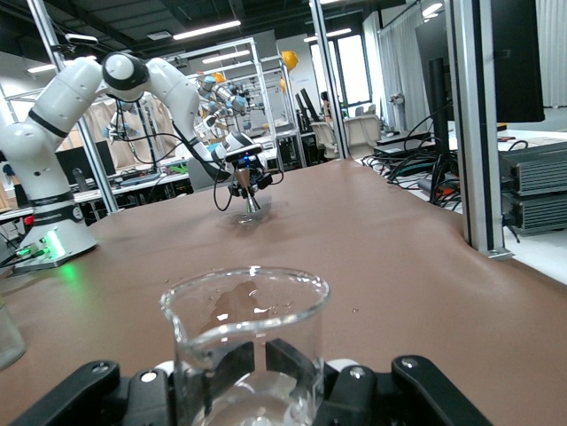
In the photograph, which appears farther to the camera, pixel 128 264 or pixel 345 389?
pixel 128 264

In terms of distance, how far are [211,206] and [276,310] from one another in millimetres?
1197

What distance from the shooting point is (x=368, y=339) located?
1.296ft

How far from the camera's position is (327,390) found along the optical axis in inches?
4.50

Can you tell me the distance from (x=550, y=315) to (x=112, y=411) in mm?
429

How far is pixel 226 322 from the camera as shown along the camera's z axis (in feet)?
0.46

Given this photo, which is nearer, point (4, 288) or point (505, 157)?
point (505, 157)

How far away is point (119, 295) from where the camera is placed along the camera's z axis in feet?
2.24

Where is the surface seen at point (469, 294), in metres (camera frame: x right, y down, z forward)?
(0.232, 0.100, 0.429)

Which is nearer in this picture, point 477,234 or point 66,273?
point 477,234

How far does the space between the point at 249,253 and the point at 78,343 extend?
1.133 feet

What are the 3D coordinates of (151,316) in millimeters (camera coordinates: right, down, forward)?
(-222, 169, 565)

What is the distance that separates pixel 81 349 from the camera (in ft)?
1.68

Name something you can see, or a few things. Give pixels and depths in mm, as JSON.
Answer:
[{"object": "cup", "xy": [240, 311], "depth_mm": 143}, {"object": "jigger", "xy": [247, 191], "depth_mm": 985}]

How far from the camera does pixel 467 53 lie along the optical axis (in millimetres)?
432

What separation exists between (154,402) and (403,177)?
3.605 ft

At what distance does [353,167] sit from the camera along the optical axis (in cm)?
140.1

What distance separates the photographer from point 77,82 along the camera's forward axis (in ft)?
3.11
